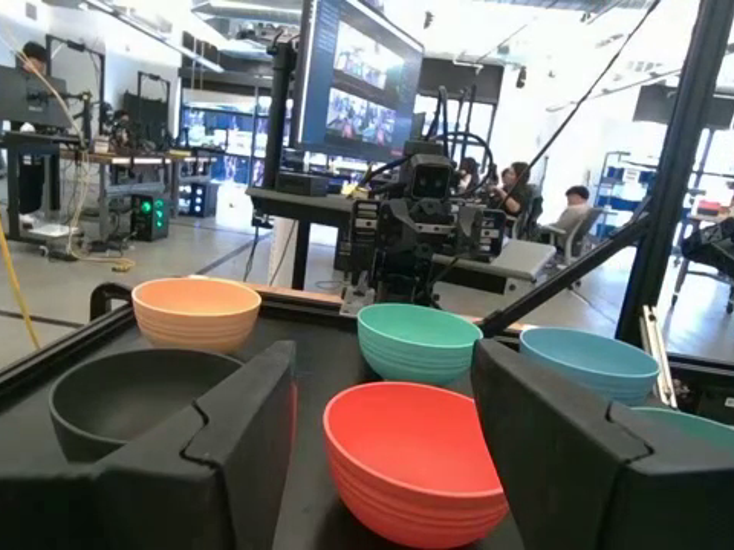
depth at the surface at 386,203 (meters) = 0.6
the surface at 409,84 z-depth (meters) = 1.7
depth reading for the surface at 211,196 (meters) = 5.9
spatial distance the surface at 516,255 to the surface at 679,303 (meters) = 4.2
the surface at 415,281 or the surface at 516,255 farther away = surface at 516,255
